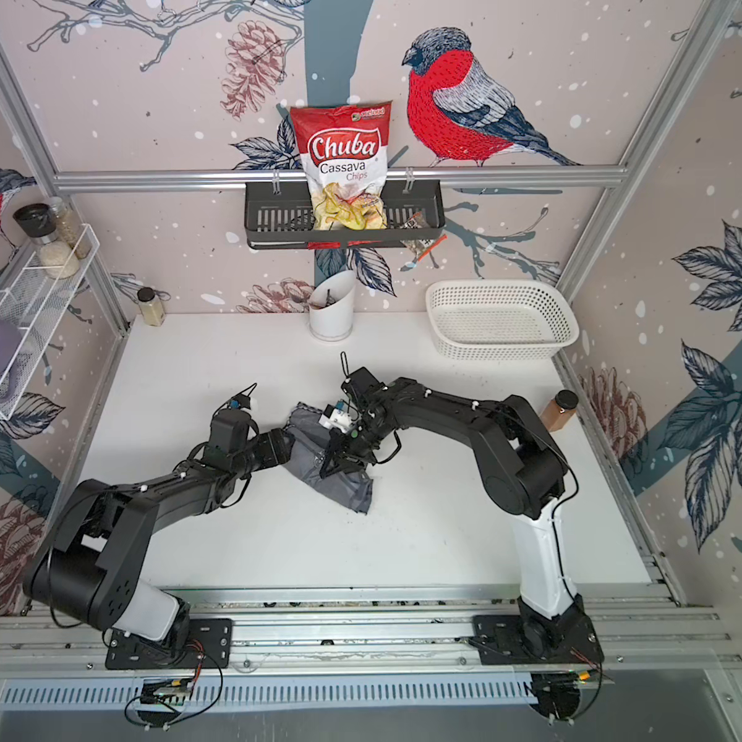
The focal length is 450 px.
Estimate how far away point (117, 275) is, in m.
1.175
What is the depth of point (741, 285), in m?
0.713
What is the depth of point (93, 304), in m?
1.164
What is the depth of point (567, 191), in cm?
101.8
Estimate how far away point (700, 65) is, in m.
0.779
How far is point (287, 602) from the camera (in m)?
0.816
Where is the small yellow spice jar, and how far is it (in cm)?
(151, 305), 118.1 cm
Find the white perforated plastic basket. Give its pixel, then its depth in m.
(478, 318), 1.231 m
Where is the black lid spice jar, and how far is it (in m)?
(39, 221), 0.791 m
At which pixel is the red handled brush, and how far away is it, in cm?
(412, 265), 117.9 cm
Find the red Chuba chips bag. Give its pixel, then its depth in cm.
(343, 147), 81.9 cm
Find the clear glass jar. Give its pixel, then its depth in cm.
(70, 229), 86.7 cm
